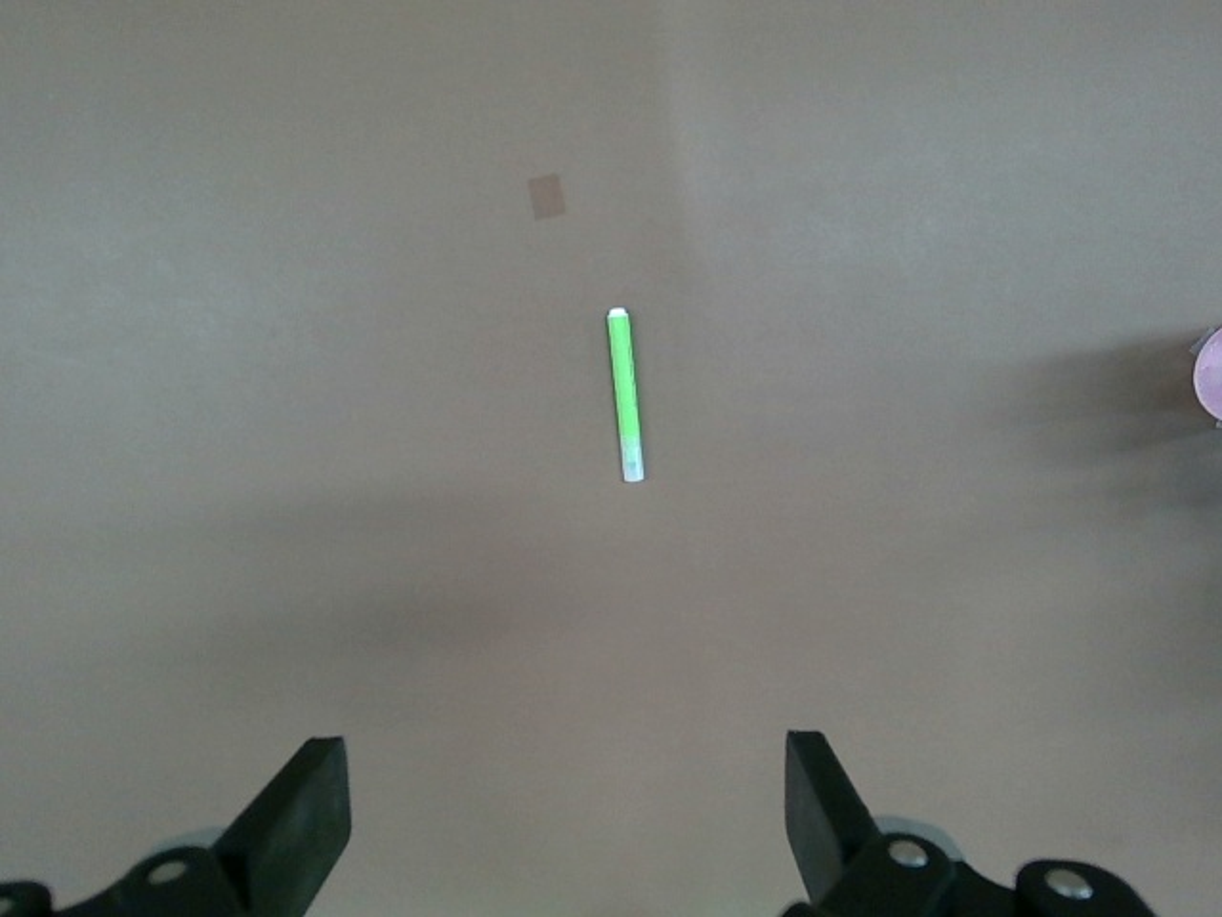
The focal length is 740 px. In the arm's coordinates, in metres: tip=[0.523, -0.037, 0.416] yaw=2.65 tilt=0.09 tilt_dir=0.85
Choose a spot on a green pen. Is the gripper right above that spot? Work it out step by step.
Green pen: at (617, 319)
Going straight down, the gripper lands at: (615, 449)
Gap right in the picture ≈ 0.003 m
Gap up in the picture ≈ 0.099 m
Picture right, in the arm's axes = (cos(yaw), sin(yaw)) = (cos(2.65), sin(2.65)) = (-0.882, 0.472)
Picture up, in the arm's axes = (-sin(yaw), cos(yaw)) = (-0.472, -0.882)
Move = gap right × picture right + gap up × picture up = 0.003 × (-0.882, 0.472) + 0.099 × (-0.472, -0.882) = (-0.049, -0.086) m
New position = tip + move = (0.523, -0.037) + (-0.049, -0.086) = (0.474, -0.123) m
Distance to move = √((-0.049)² + (-0.086)²) = 0.099 m
Lined up (within 0.02 m)? 0.099 ≥ 0.02, so no
